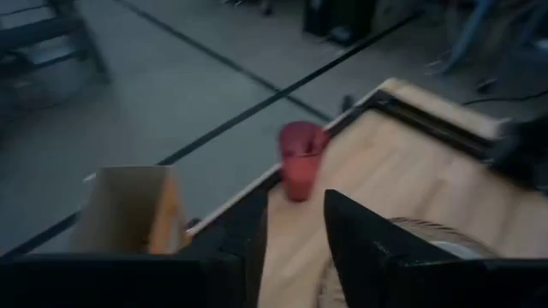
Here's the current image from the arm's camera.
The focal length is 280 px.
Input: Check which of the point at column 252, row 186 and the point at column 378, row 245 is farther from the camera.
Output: the point at column 252, row 186
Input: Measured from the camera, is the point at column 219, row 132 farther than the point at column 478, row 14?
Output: no
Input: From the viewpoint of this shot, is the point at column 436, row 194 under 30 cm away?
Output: no
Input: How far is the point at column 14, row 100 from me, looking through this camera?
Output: about 221 cm
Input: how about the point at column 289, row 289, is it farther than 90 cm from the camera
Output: no
